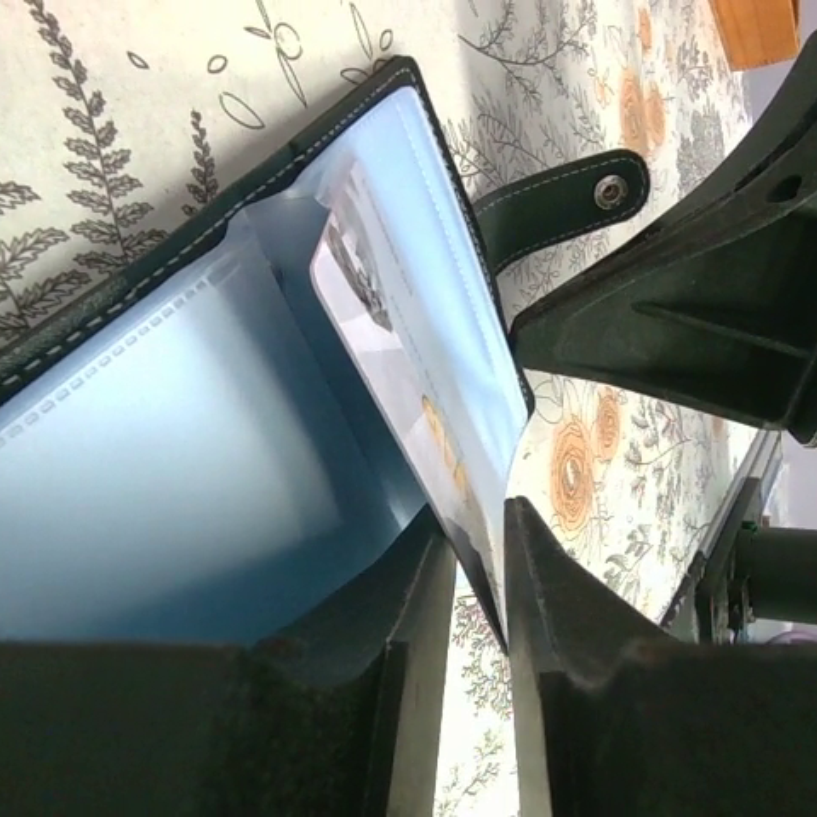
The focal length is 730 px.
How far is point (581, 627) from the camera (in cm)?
8.2
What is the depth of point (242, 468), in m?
0.128
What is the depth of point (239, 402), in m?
0.127
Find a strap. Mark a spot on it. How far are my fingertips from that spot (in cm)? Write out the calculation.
Where the fingertips would meet: pixel (481, 508), depth ≈ 14.9 cm
Strap: pixel (581, 196), depth ≈ 20.1 cm
Ahead = object depth - fingertip depth = 20.1 - 14.9 = 5.2 cm
Right of the fingertips ≈ 2.7 cm
Down from the fingertips ≈ -7.9 cm
Total distance = √(ahead² + right² + down²) = √(5.2² + 2.7² + (-7.9)²) = 9.8 cm
